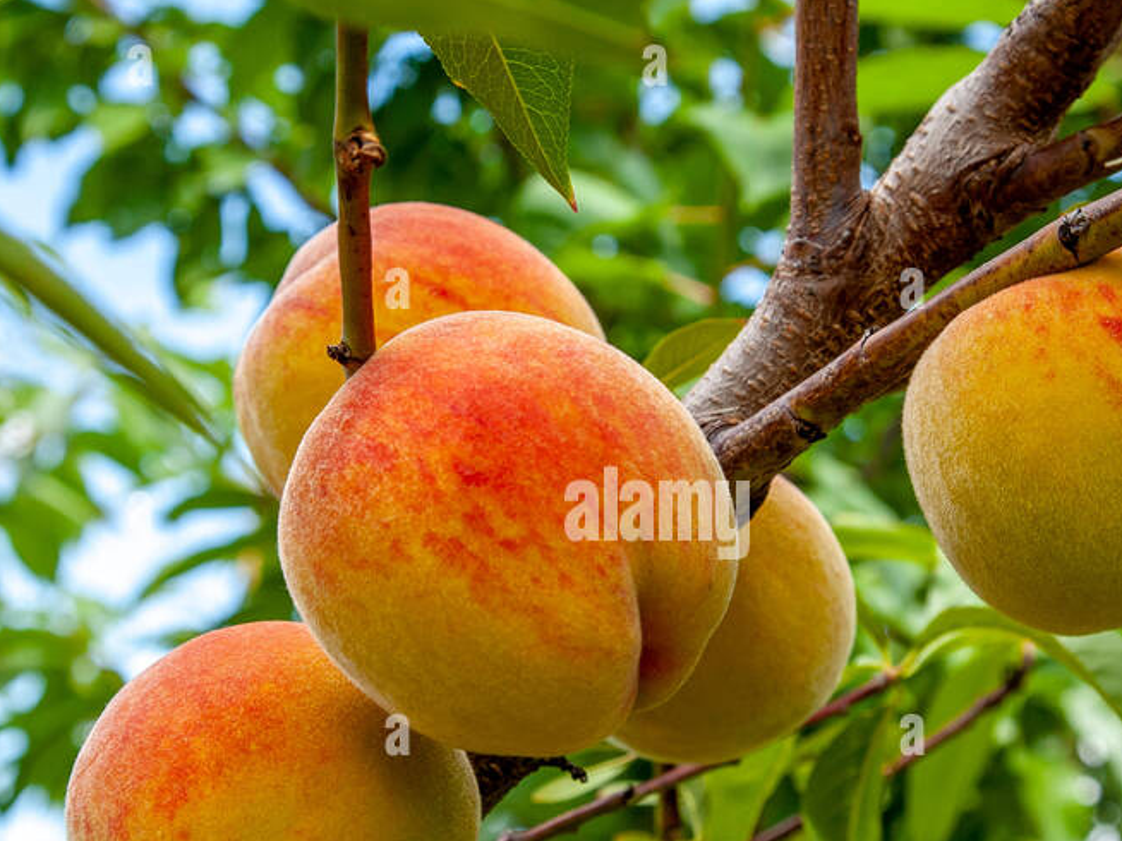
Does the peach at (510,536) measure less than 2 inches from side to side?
No.
